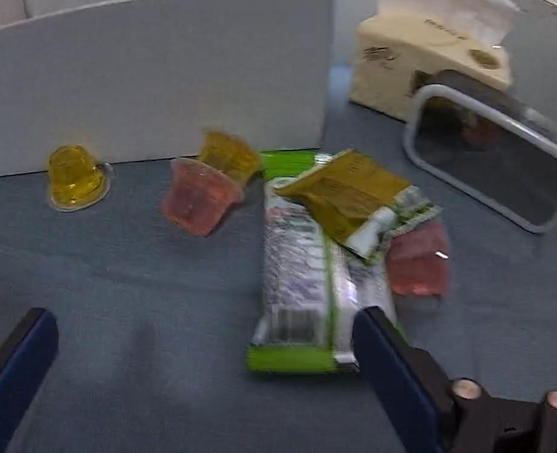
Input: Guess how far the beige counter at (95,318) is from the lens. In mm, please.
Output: beige counter not visible
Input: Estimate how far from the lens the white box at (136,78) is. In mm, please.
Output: 202 mm
